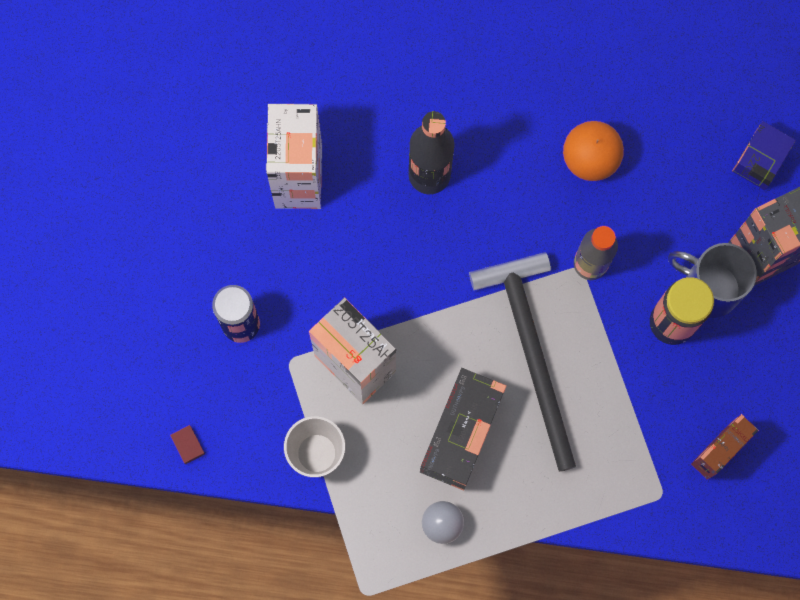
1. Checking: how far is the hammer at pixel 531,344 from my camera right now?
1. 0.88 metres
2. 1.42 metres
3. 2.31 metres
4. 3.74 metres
3
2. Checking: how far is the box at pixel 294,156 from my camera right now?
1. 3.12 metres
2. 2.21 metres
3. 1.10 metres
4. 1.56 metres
2
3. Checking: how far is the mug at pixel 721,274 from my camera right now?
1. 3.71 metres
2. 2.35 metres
2
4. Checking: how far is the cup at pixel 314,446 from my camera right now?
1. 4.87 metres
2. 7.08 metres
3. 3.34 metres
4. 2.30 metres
4
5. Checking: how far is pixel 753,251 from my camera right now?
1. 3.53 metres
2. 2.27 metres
2
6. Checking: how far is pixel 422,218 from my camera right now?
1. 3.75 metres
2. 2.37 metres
2
